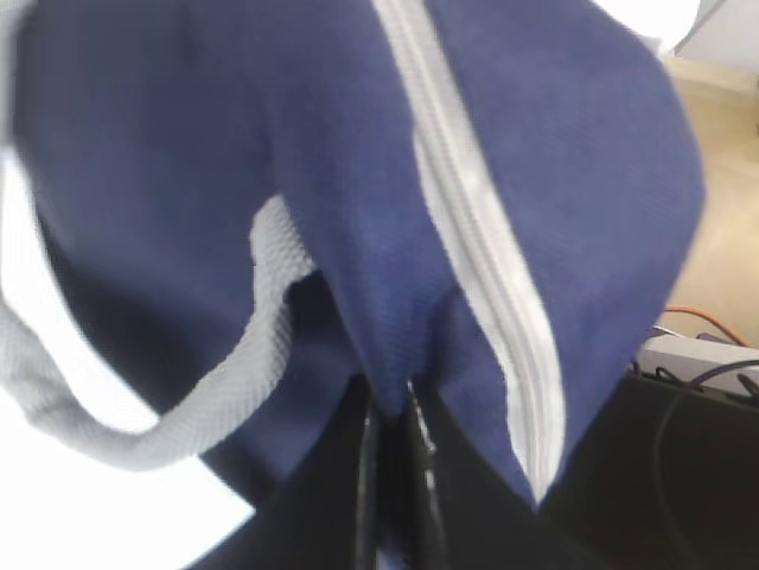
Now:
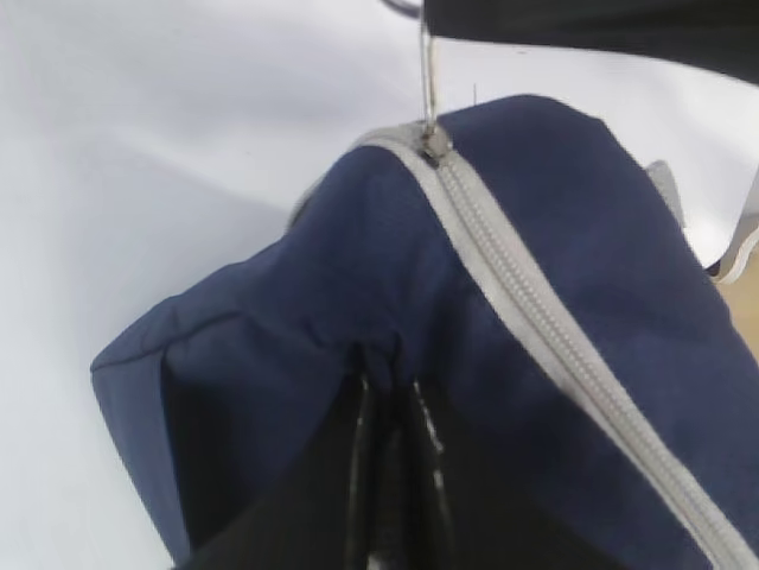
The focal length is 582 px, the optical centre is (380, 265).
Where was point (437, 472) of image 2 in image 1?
on the gripper
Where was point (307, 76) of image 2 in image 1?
out of view
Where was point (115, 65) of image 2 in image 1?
out of view
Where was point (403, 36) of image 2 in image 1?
out of view
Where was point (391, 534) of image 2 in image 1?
on the gripper
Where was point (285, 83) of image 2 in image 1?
out of view
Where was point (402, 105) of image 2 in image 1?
out of view
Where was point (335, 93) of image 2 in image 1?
out of view
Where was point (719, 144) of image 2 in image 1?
out of view
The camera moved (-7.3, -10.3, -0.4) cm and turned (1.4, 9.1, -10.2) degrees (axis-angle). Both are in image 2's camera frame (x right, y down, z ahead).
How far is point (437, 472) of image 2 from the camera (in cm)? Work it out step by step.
Match in image 1: it moves with the camera, so can't triangulate
Depth ≈ 8.1 cm
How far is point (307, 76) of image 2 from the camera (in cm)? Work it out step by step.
Match in image 1: out of view, so can't triangulate
Depth ≈ 36.5 cm
